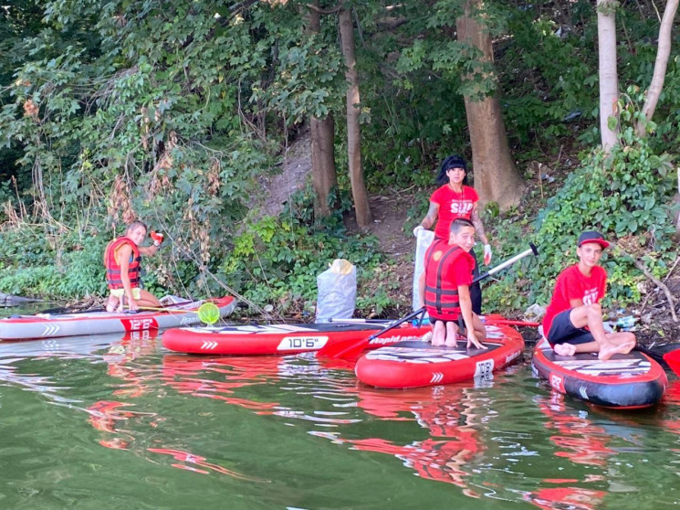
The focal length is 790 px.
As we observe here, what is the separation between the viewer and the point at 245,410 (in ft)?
18.8

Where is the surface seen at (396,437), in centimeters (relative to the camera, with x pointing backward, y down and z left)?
(-505, 117, -36)

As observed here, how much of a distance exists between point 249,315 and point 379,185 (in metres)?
4.11

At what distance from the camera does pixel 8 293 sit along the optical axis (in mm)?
14031

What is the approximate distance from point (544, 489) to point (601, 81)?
22.5ft

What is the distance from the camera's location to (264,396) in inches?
246

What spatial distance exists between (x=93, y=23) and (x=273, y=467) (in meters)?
14.7

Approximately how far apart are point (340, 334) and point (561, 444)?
3.57 metres

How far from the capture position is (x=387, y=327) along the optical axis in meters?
7.80

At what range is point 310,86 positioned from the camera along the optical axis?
1059 cm

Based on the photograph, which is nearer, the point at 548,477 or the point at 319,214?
the point at 548,477

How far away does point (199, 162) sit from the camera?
1127 cm

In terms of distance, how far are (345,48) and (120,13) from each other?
3669 mm

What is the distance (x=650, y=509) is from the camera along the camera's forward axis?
3.80 meters

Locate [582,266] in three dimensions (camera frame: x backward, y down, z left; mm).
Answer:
(-6434, 93, -1981)

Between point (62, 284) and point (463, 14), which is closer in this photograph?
point (463, 14)

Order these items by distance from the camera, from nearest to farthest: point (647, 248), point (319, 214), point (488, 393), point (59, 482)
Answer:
point (59, 482) → point (488, 393) → point (647, 248) → point (319, 214)

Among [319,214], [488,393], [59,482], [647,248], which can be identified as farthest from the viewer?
[319,214]

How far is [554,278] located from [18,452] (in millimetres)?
6519

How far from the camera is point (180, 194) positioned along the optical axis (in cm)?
1139

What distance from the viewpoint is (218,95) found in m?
11.7

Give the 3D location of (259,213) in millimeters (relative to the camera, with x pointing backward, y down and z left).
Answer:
(-12945, -682, 1318)

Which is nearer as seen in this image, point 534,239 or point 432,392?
point 432,392
